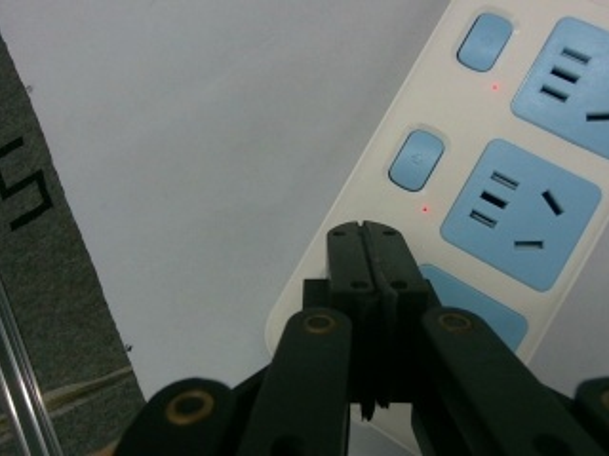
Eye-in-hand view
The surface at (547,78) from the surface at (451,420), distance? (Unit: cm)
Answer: 10.4
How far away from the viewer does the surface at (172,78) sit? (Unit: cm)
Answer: 17.7
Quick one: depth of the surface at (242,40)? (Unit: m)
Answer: 0.172
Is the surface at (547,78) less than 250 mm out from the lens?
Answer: yes
